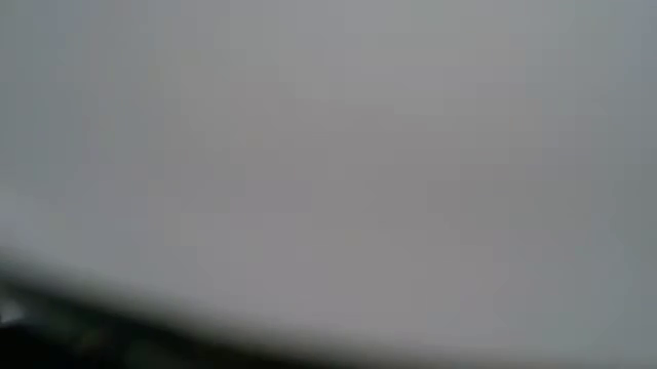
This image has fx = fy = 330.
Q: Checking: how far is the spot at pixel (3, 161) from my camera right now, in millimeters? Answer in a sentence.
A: The spot at pixel (3, 161) has a depth from the camera of 35 mm.
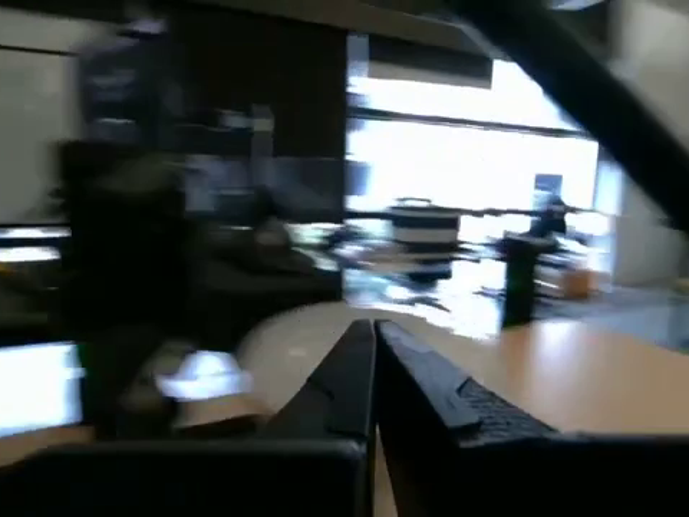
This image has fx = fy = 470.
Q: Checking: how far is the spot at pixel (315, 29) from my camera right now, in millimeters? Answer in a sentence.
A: The spot at pixel (315, 29) has a depth from the camera of 3182 mm.
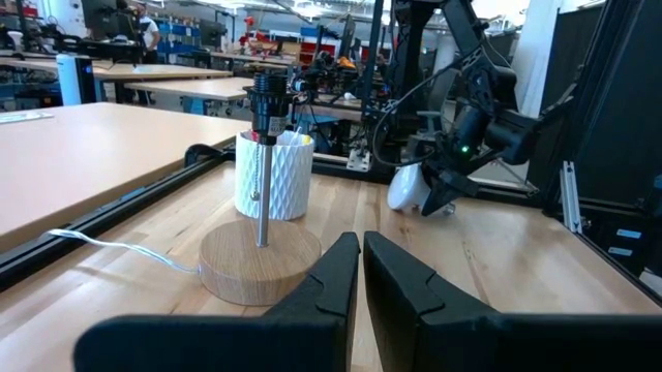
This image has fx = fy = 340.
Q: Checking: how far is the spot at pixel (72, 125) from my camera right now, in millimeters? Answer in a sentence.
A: The spot at pixel (72, 125) has a depth from the camera of 1005 mm.
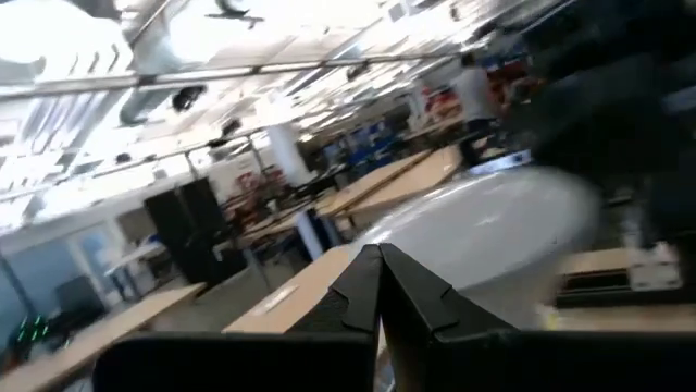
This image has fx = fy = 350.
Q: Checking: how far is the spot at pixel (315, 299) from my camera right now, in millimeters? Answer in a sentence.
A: The spot at pixel (315, 299) has a depth from the camera of 1095 mm.
